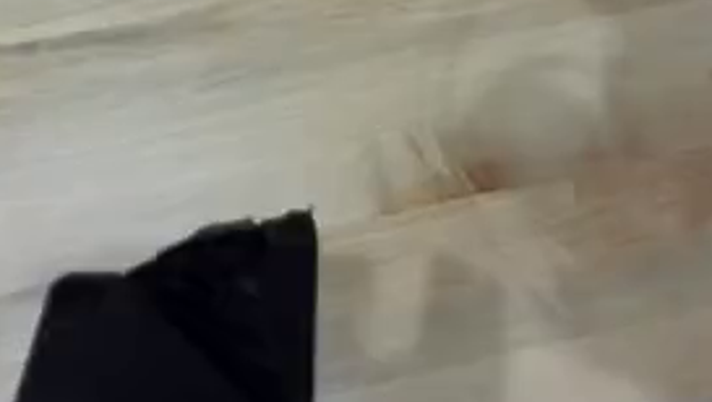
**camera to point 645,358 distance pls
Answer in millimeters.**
555mm

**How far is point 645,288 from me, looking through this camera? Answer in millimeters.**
561mm

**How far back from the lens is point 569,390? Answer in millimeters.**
546mm

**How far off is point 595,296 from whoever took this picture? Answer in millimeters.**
556mm

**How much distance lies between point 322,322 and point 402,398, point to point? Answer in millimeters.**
61mm

